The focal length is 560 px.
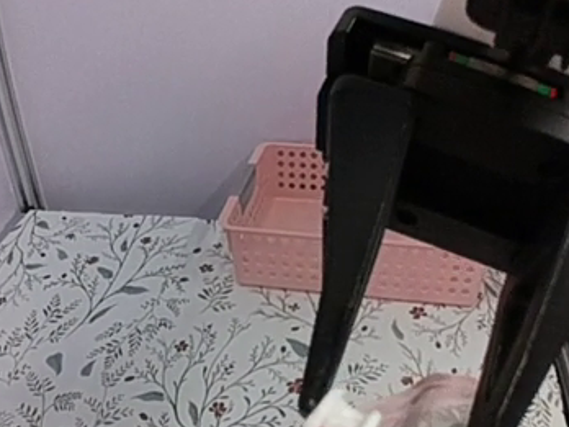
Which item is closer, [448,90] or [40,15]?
[448,90]

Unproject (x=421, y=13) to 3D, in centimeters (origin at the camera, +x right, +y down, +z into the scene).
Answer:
(16.1, -24.1, 62.8)

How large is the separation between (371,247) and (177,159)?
67.8cm

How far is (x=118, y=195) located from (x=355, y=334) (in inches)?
17.57

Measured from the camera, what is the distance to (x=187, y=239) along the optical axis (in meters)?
0.70

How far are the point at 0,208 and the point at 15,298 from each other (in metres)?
0.22

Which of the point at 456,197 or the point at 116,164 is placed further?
the point at 116,164

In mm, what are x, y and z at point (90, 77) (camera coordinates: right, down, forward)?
(-265, -189, 722)

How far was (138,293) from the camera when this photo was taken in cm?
61.5

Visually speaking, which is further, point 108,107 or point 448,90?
point 108,107

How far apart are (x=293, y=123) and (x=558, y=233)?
2.031ft

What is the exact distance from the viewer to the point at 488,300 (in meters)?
0.59

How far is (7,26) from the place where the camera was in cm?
69.2

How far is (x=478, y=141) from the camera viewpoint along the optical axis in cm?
13.1

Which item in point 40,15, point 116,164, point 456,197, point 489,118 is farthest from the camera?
point 116,164

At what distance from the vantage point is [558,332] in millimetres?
111

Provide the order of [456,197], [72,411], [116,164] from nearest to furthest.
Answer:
1. [456,197]
2. [72,411]
3. [116,164]

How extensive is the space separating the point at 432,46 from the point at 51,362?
516mm

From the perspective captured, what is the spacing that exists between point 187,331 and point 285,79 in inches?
13.22

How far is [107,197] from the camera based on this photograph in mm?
823

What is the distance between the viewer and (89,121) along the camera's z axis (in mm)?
758

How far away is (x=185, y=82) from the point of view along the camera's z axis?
71.2cm

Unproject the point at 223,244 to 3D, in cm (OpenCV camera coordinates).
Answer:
(-7.6, 3.8, 69.1)
